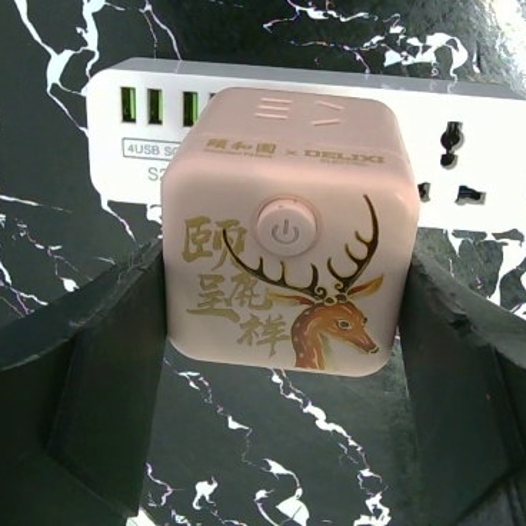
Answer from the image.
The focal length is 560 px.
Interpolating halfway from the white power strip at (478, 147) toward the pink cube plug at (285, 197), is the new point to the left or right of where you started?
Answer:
left
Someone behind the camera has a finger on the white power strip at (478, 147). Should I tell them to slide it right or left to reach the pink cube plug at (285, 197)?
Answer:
left
